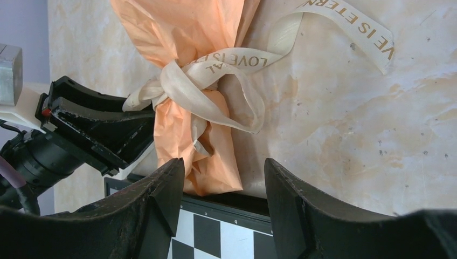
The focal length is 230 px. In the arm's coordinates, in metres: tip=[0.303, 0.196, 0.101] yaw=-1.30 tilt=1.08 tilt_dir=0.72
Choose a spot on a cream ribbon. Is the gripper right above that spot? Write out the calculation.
Cream ribbon: pixel (181, 83)
Going straight down, the gripper lands at: (282, 156)
Error right in the picture ≈ -0.068 m
Error up in the picture ≈ 0.067 m
Picture right, in the arm's axes = (cos(yaw), sin(yaw)) = (cos(-1.30), sin(-1.30)) = (0.267, -0.964)
Picture up, in the arm's axes = (-sin(yaw), cos(yaw)) = (0.964, 0.267)
Move = error right · picture right + error up · picture up = -0.068 · (0.267, -0.964) + 0.067 · (0.964, 0.267) = (0.046, 0.083) m
Target = tip + move = (0.303, 0.196) + (0.046, 0.083) = (0.349, 0.279) m
Length of the move = √(0.046² + 0.083²) = 0.095 m
Lined up (within 0.02 m)? 0.095 ≥ 0.02, so no
